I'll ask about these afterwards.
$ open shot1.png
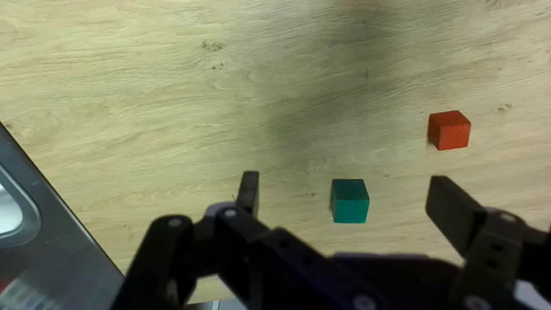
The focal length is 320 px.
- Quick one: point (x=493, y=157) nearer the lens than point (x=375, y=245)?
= Yes
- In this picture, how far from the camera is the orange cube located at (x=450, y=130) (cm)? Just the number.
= 41.2
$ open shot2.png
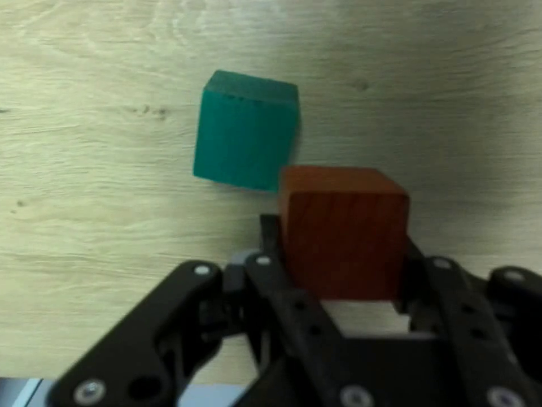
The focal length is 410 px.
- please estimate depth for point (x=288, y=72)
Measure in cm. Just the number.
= 25.5
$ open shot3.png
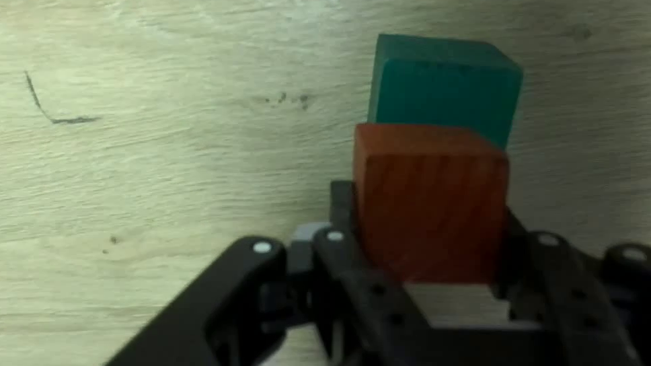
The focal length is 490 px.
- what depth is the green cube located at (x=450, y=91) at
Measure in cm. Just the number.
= 17.7
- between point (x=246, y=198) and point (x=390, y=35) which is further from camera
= point (x=246, y=198)
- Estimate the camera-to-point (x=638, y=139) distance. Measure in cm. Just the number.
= 24.3
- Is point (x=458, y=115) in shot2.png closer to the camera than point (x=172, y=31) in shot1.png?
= Yes
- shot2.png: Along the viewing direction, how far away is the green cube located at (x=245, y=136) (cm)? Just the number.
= 21.7
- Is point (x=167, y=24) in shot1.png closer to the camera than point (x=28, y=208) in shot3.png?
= No
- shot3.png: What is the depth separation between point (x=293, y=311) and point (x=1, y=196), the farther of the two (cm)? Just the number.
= 15.1
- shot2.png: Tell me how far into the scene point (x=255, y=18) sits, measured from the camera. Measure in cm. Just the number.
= 24.0
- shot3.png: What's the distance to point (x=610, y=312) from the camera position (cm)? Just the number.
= 9.5
